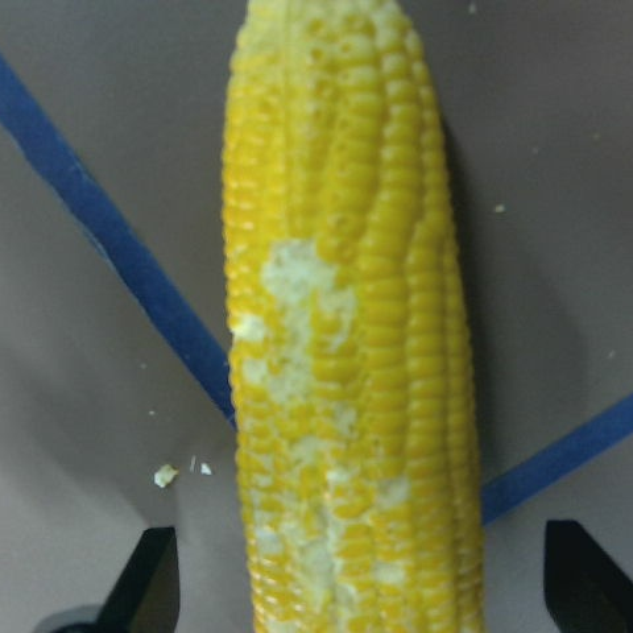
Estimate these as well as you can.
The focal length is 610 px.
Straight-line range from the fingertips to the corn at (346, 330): 0.08 m.
